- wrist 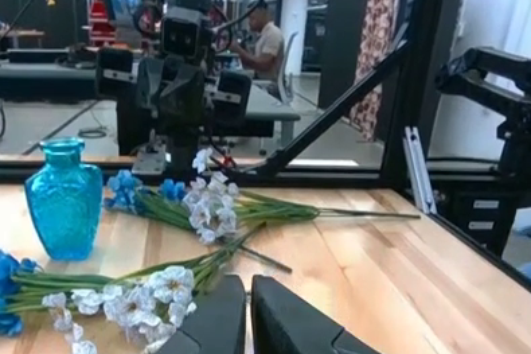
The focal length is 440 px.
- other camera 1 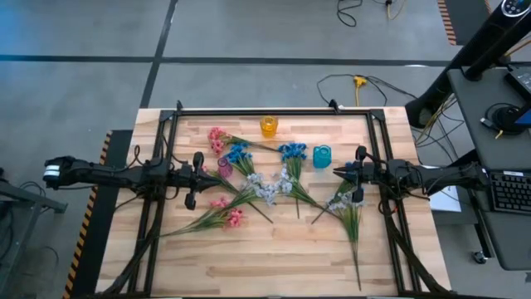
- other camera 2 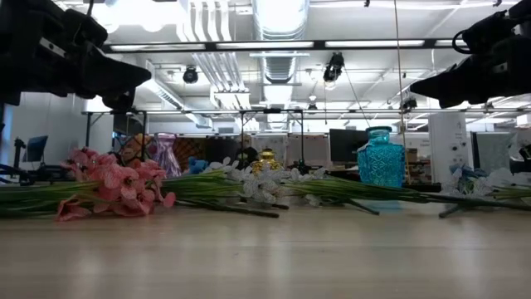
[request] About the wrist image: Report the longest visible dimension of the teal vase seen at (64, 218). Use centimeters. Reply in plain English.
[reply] The overall length of the teal vase seen at (64, 218) works out to 13.0 cm.
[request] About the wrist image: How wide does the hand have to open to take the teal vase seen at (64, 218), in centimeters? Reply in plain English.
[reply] A gripper closing on the teal vase seen at (64, 218) needs an opening of about 7.9 cm.
